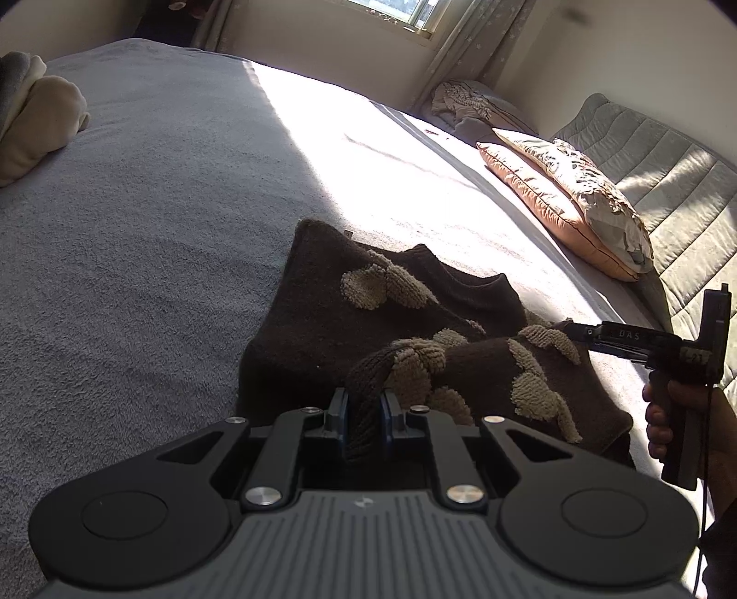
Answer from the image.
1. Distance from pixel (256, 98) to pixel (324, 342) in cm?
72.0
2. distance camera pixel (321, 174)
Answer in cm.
44.5
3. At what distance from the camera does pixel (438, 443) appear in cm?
7.9
